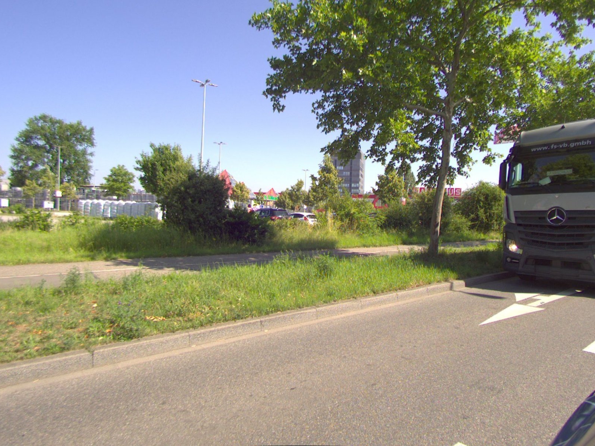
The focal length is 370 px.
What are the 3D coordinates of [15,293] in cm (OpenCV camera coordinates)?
(-478, 114, 630)

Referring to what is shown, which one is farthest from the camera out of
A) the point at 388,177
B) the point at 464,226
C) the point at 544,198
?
the point at 388,177

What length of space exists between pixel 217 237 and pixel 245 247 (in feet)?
4.18

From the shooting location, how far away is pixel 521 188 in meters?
8.66

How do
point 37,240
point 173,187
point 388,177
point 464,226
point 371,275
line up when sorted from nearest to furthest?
point 371,275, point 37,240, point 173,187, point 464,226, point 388,177

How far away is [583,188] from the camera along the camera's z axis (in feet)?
25.3

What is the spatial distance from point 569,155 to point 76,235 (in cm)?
1456

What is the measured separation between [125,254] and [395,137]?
8.84m

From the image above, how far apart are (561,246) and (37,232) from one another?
49.0ft

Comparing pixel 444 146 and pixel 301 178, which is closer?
pixel 444 146

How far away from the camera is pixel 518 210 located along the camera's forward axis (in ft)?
28.6

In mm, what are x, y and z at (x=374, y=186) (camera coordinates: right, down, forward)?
(7179, -3343, 34509)

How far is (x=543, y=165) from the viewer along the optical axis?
9281 millimetres

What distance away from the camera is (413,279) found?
24.7ft

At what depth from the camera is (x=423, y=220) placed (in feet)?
72.3

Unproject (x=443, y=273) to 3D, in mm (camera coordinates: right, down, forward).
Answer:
(3365, 1123, 8481)

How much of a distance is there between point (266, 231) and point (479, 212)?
18682 millimetres

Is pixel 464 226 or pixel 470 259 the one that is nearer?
pixel 470 259

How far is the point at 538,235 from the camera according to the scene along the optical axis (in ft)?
27.4

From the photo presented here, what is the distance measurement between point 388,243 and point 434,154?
6595 mm

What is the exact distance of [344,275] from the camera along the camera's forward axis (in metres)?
7.77

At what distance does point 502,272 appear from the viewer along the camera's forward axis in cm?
966

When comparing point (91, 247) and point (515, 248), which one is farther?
point (91, 247)
